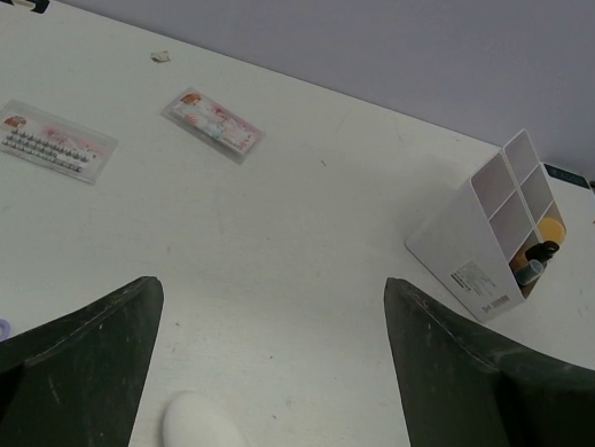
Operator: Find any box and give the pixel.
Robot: x=458, y=258
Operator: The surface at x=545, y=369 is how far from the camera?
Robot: 7.3 cm.
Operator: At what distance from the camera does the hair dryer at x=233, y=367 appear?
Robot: I don't see the hair dryer anywhere in the frame.
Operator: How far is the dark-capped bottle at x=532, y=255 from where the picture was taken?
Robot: 54.9 cm.
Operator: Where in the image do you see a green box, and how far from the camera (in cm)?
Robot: No green box in view, so I can't say.
